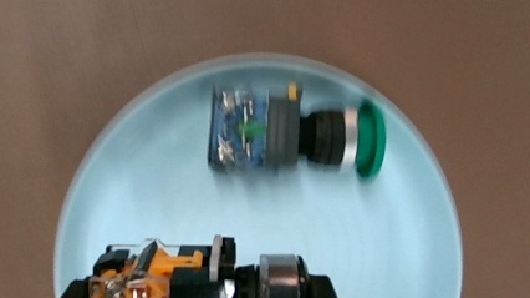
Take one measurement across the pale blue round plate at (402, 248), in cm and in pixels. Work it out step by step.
Real size ≈ 17.6 cm
Opposite edges: (84, 159), (458, 228)
Size in the image = √((458 − 84)² + (228 − 159)²) = 380 px
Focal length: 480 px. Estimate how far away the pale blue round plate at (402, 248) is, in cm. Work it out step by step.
Distance = focal length × real size / size in the image = 480 × 17.6 / 380 = 22.2 cm
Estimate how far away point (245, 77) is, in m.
0.231
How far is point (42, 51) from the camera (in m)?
0.236
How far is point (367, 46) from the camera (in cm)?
25.2
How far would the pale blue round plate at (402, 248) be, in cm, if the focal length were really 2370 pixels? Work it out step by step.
Distance = focal length × real size / size in the image = 2370 × 17.6 / 380 = 109.8 cm
